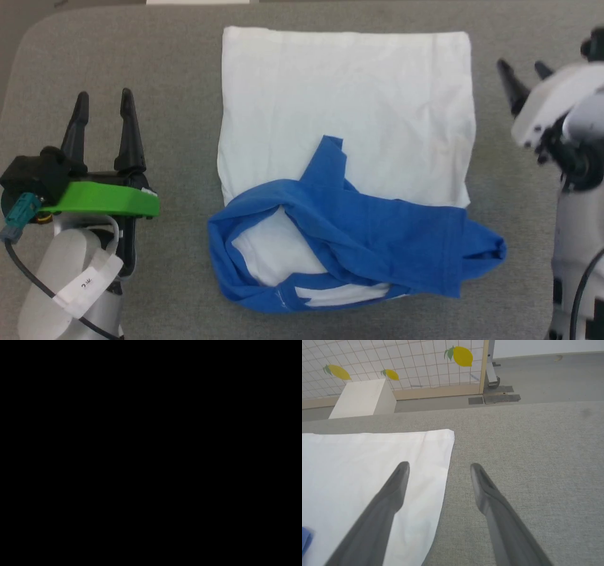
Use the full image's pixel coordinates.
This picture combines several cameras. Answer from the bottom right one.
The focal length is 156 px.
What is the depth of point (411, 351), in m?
0.650
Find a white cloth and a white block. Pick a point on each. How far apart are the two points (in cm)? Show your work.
White cloth: pixel (343, 472), depth ≈ 25.3 cm
White block: pixel (362, 398), depth ≈ 72.3 cm
Difference across the image ≈ 34.4 cm
Depth difference = 72.3 − 25.3 = 47.0 cm
Distance = √(difference across the image² + depth difference²) = √(34.4² + 47.0²) = 58.2 cm
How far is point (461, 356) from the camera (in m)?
0.651
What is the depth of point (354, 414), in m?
0.672
